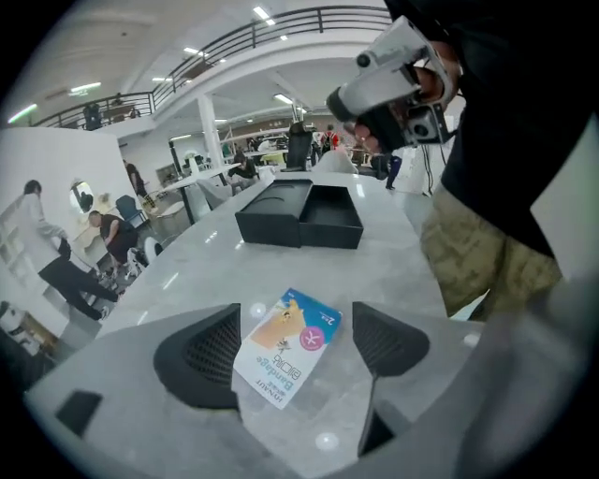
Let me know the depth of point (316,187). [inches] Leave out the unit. 18.2
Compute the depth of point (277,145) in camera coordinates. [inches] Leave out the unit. 110.7
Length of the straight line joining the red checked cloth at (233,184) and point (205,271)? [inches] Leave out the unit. Not in this picture
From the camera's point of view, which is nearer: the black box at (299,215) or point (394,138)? point (394,138)
